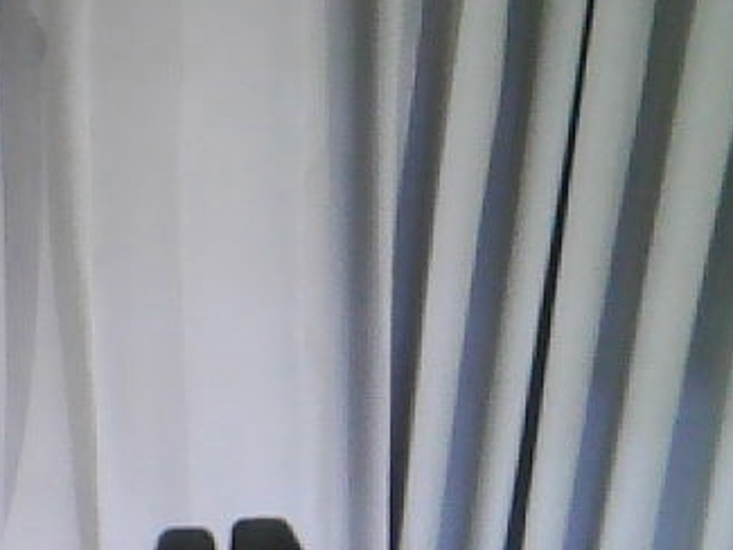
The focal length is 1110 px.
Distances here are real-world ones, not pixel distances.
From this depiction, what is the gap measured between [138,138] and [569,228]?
46.0 centimetres

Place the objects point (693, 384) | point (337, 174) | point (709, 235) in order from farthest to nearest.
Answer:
point (693, 384) > point (709, 235) > point (337, 174)

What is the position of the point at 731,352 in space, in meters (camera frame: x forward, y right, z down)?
(1.295, 0.396, 0.087)

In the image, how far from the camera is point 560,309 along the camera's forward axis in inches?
48.00

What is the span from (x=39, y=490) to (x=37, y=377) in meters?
0.114

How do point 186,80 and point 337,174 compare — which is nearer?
point 186,80

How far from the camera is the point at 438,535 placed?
1325 mm

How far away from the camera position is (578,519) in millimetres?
1362

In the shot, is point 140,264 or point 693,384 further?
point 693,384

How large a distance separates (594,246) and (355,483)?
1.183 feet

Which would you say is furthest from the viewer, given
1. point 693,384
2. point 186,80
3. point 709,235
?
point 693,384

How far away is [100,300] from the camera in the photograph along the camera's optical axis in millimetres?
989

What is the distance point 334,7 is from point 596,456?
0.616 meters

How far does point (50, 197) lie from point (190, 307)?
16.9 centimetres

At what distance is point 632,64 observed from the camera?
3.798ft

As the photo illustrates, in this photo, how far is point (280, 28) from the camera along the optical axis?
1.013 meters

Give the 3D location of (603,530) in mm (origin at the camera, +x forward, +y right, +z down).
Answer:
(1342, 272, 299)

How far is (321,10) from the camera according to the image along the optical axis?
1.006 m

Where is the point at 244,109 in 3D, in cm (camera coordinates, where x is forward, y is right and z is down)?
(102.8, -11.2, -15.3)

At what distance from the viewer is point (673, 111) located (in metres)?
1.210

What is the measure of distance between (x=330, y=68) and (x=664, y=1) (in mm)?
370

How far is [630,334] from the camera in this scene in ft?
4.226
